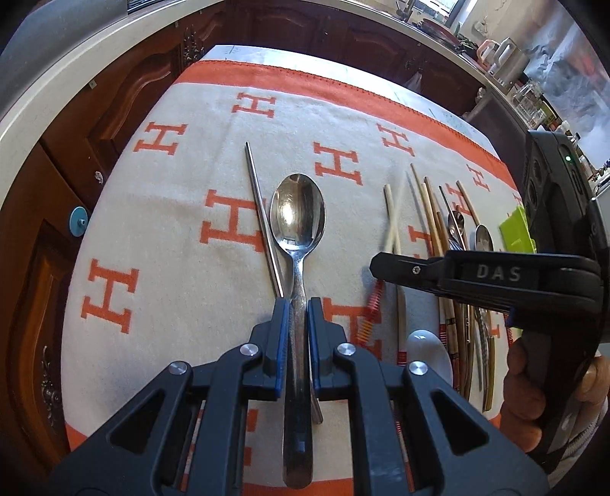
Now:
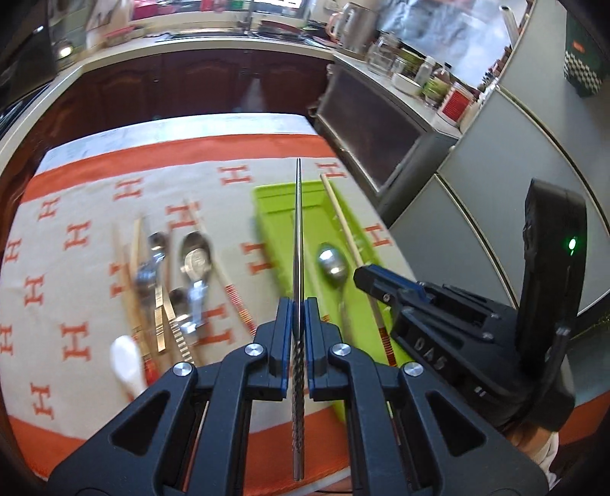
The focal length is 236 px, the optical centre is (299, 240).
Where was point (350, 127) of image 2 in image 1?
hidden
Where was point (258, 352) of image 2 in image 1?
on the gripper
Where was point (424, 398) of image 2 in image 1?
on the gripper
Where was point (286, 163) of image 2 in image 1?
[500, 185]
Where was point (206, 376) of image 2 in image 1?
on the gripper
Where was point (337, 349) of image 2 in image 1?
on the gripper
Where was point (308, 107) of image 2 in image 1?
hidden
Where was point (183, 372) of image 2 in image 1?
on the gripper
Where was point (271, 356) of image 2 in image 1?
on the gripper
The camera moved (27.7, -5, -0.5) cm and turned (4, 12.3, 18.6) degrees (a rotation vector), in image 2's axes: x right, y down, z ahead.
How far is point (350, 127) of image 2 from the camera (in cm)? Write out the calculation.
In image 1: hidden, so can't triangulate
Depth by eye ~ 86.6 cm
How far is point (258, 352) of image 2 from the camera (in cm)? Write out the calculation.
In image 1: it moves with the camera, so can't triangulate
Depth by eye ~ 7.2 cm
